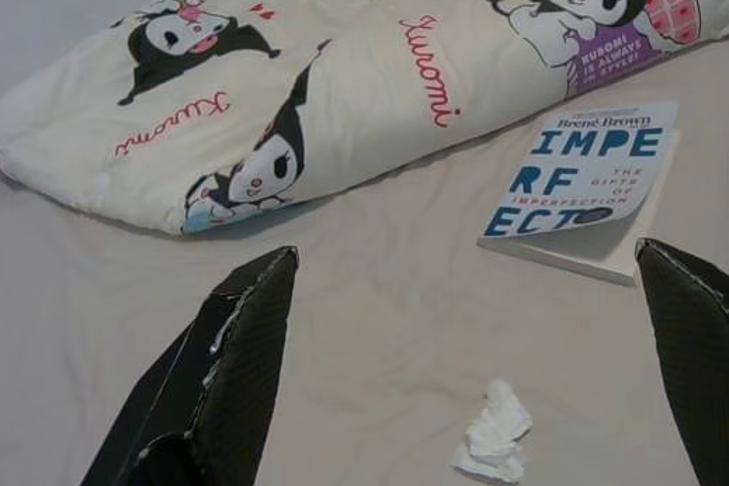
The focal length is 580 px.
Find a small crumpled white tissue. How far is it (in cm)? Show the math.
Position in the image: (495, 433)
Edge pixels: (482, 478), (519, 401)
Apparent size = √((519 − 482)² + (478 − 401)²) = 85 px
Actual size ≈ 5.9 cm
Distance from the camera = focal length × actual size / apparent size = 580 × 5.9 / 85 = 40.3 cm
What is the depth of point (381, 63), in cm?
63.1
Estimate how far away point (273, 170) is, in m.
0.579
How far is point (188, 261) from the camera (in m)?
0.608
